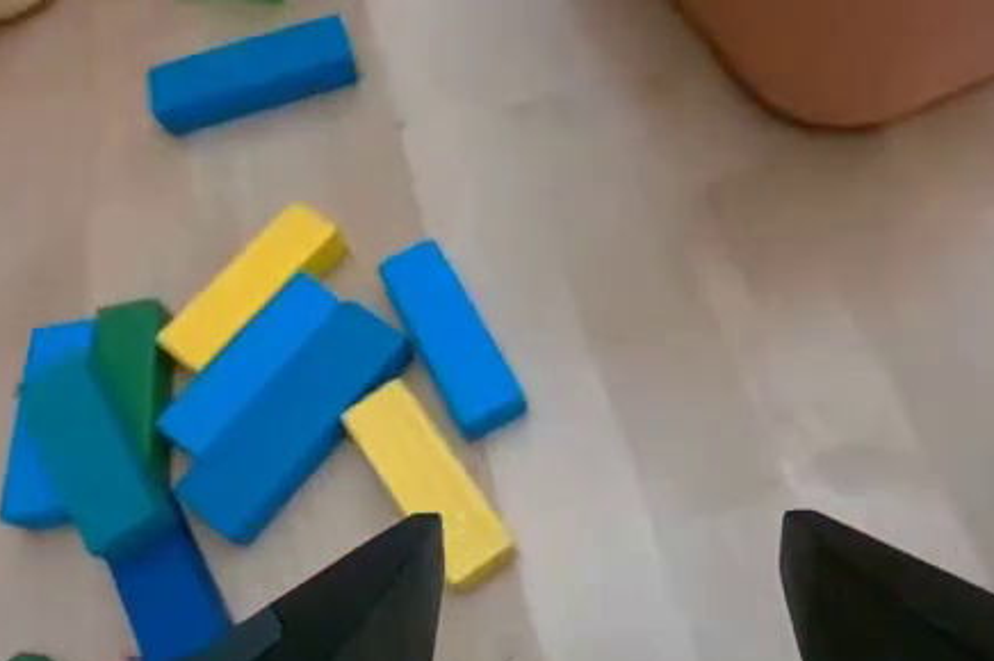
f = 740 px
If the image were cropped to keep only x >= width / 2, would the blue block seen at <261, 71> be cut out? -> Yes.
To keep the yellow block seen at <297, 247> in view, which half of the photo should you cover, the right or left? -> Right.
If objects in the photo were listed from top to bottom, which of the yellow block seen at <297, 247> or the blue block seen at <261, 71> would come later? -> The yellow block.
Sweeping sideways from the photo's centre, which direction gets you to the edge without ever passing the blue block seen at <261, 71>, right or left? -> Right.
